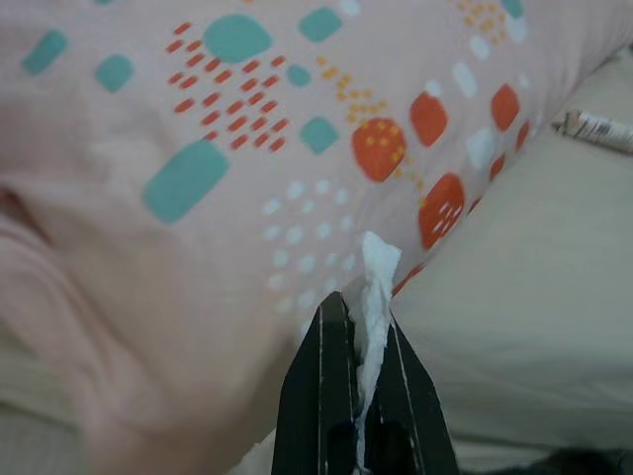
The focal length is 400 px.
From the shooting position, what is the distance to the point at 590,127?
37.8cm

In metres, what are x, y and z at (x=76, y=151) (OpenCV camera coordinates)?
(-0.107, -0.038, 0.176)

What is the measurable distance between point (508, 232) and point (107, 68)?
0.898 feet

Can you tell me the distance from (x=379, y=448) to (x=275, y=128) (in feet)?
0.47

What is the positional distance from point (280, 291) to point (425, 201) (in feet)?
0.30

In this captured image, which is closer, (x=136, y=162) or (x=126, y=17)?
(x=136, y=162)

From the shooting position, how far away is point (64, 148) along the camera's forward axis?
17.9cm

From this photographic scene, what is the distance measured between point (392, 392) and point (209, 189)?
0.402 ft

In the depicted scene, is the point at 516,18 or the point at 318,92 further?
the point at 516,18

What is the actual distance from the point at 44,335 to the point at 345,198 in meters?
0.19

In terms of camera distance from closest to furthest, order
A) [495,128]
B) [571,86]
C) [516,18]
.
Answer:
[495,128] < [516,18] < [571,86]

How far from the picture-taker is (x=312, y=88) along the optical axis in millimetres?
194

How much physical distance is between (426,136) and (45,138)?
0.18 meters

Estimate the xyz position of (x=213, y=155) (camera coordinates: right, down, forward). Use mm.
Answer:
(-45, -35, 171)

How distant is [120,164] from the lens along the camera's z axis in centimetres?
17.1

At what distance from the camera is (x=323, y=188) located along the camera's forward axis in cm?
17.8

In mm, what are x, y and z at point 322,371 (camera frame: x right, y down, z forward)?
(1, 25, 76)

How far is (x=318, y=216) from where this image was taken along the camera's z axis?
0.17 meters

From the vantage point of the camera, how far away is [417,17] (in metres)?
0.25

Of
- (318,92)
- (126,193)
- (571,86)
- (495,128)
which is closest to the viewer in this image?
(126,193)

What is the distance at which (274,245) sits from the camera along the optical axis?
6.56 inches

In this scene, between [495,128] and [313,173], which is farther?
[495,128]

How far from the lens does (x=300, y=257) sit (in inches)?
6.64
